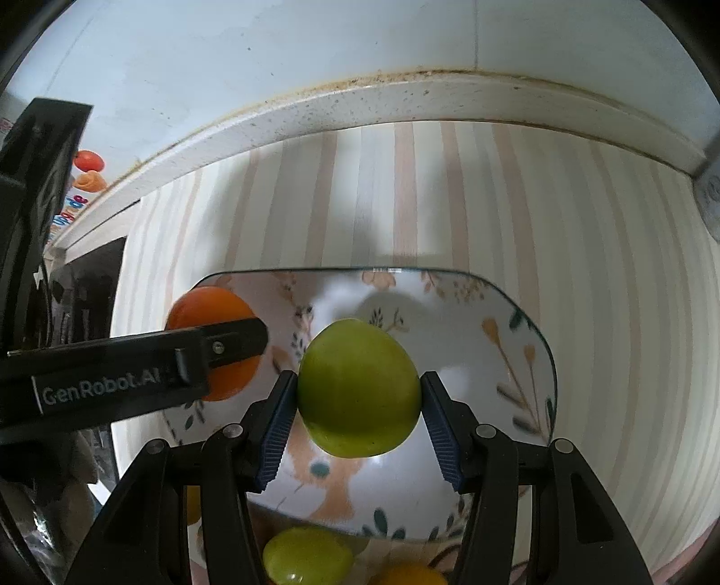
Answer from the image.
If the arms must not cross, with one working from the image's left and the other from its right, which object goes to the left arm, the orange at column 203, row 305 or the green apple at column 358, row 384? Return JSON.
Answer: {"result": "the orange"}
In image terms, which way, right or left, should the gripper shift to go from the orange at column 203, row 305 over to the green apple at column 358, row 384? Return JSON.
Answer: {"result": "right"}
